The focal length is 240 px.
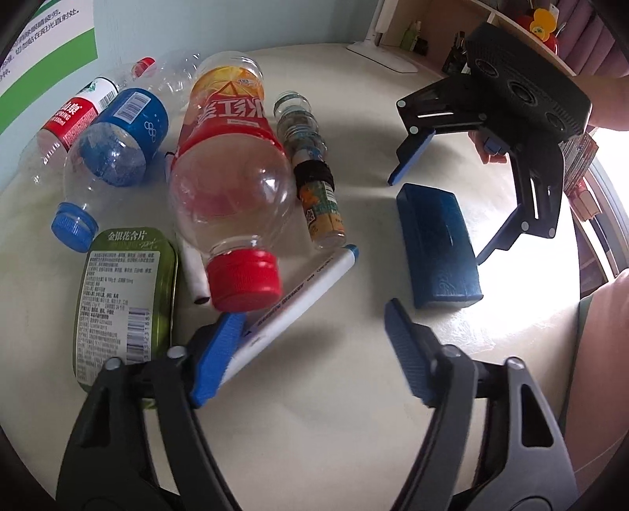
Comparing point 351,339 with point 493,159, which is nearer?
point 351,339

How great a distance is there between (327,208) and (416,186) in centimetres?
8.0

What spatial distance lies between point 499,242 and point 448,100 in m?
0.119

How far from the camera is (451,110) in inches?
5.86

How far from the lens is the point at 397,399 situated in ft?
0.371

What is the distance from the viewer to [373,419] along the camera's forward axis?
0.106m

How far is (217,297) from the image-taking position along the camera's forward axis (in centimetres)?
8.1

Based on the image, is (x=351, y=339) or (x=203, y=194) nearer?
(x=203, y=194)

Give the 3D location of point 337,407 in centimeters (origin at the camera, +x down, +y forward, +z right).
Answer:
(8.4, 10.7, 1.1)

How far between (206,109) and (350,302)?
0.135 metres

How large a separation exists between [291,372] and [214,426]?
0.052 m

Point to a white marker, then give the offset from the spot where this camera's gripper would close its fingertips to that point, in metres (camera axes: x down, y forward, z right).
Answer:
(299, 299), offset (-0.008, -0.011, -0.008)

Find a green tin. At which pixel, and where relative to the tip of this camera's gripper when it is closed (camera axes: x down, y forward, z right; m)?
(122, 307), offset (-0.005, -0.043, -0.094)

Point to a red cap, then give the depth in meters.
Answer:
[244,280], 0.082 meters

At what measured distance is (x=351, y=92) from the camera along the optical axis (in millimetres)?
270

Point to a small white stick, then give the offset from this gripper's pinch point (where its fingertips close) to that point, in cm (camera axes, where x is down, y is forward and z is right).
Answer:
(195, 275), offset (-1.9, -1.4, -6.4)

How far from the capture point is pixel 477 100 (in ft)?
0.442

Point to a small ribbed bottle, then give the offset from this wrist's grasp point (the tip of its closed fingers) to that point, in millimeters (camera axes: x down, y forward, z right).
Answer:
(315, 173), offset (-79, 11, 0)

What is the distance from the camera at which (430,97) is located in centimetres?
15.6

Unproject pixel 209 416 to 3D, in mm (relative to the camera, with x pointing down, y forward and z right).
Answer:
(86, 92, -54)

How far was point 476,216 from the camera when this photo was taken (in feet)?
0.651

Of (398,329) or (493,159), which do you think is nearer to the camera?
(398,329)

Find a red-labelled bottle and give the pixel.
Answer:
[75, 114]
